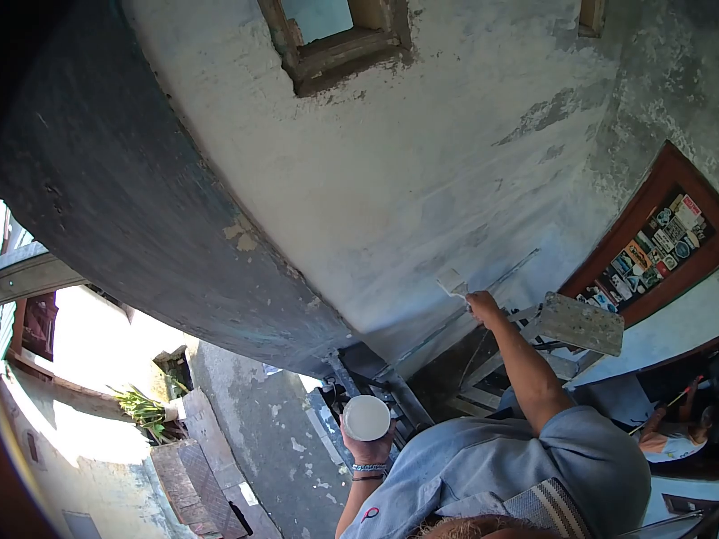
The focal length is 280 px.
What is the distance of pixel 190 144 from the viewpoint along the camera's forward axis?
0.691ft

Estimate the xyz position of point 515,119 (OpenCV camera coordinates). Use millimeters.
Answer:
(303, -309, 432)

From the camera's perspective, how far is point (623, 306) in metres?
0.823

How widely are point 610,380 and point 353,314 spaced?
1982mm

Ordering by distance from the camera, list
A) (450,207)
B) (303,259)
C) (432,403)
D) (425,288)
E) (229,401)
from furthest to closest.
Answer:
(229,401) > (432,403) > (425,288) > (450,207) > (303,259)

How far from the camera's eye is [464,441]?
13.07 inches

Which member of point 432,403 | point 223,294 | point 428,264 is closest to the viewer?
point 223,294

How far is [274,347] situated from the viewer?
0.573 metres

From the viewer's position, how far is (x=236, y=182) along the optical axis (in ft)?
0.935

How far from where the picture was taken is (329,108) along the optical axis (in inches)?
10.62

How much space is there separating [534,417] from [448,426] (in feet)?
0.493

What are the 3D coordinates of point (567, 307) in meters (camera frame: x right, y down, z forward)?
(0.618, 0.114, 0.650)

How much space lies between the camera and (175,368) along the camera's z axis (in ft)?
7.650

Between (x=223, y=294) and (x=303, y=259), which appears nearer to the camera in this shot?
(x=223, y=294)

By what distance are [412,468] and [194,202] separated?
442 mm

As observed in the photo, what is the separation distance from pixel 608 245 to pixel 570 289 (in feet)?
1.517

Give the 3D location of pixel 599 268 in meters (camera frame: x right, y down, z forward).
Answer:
(1.118, -0.006, 0.937)

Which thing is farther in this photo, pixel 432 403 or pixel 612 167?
pixel 432 403

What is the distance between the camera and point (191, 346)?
2325 millimetres

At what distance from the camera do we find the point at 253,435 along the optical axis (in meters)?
1.897

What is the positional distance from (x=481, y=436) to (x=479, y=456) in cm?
9.3

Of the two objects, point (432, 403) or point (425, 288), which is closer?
point (425, 288)

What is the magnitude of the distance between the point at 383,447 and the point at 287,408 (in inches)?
73.99
